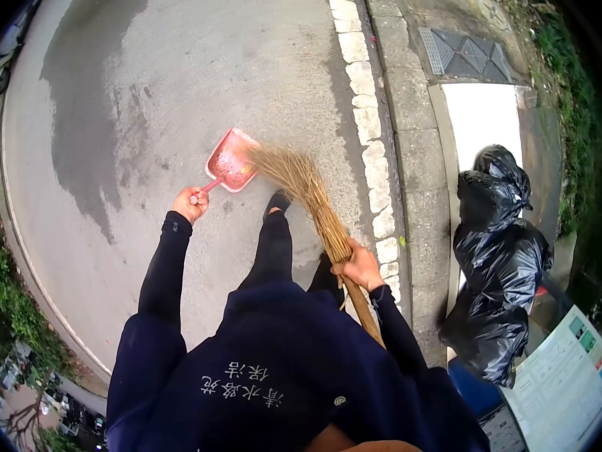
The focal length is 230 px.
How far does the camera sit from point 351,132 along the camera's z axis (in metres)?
1.140

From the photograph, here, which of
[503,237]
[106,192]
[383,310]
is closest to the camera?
[383,310]

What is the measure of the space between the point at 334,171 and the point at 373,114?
391 millimetres

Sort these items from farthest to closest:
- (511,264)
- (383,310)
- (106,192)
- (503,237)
(106,192), (503,237), (511,264), (383,310)

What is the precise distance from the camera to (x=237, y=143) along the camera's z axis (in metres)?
1.101

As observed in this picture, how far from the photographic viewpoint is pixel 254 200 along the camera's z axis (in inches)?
48.90

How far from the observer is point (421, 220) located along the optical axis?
1273 mm

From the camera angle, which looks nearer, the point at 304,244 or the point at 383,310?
the point at 383,310

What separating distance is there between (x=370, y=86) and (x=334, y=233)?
3.043 feet

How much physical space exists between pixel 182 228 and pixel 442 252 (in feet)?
5.143

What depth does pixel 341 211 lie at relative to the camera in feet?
4.226

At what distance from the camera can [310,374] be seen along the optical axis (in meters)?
0.195

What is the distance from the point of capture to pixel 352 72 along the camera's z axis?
1.029 metres

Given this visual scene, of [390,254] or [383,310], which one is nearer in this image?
[383,310]

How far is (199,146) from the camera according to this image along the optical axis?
112.3 centimetres

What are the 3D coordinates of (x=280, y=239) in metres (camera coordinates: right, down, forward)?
(-0.077, 0.049, 0.866)

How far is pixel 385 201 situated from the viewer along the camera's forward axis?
4.190 ft

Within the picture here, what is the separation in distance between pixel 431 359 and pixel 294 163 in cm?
288.8

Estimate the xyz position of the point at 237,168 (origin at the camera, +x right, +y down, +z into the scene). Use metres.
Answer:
(-0.327, -0.300, 1.142)

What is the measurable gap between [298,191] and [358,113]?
0.648 m

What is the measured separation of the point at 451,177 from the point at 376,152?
1.574ft

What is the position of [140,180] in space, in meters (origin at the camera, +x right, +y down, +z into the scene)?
(-1.000, -0.295, 1.167)
